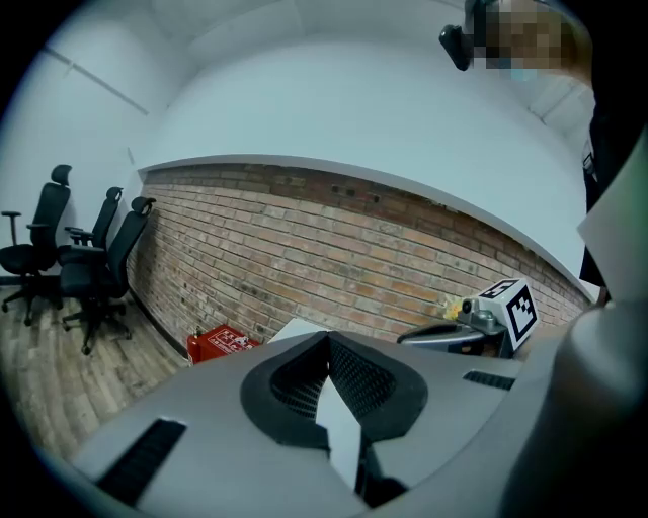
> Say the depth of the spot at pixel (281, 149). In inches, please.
Around 22.6 in.
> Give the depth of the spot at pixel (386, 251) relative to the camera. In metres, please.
Maybe 0.635 m.
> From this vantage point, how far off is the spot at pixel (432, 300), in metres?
The spot at pixel (432, 300) sits about 0.591 m away.
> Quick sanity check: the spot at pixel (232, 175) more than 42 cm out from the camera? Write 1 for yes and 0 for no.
1
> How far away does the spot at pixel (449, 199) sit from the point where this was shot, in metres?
I'd estimate 0.500 m.
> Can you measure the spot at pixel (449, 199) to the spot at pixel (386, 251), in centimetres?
Straight line: 34.6 cm.
